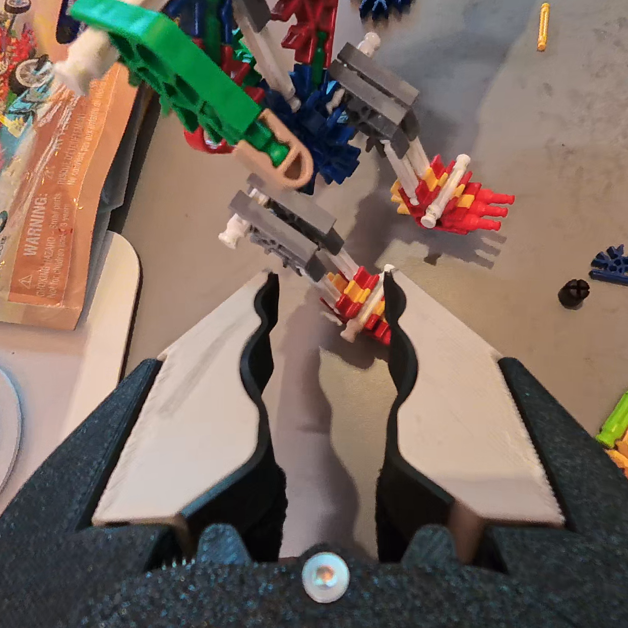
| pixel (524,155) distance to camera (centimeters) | 18.1 |
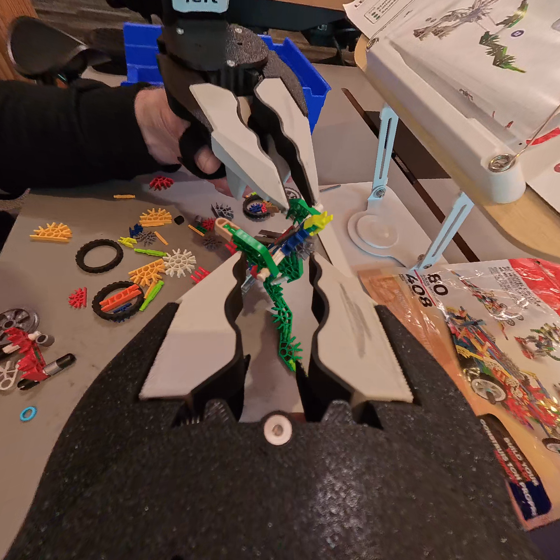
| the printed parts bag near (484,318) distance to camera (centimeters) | 28.8 |
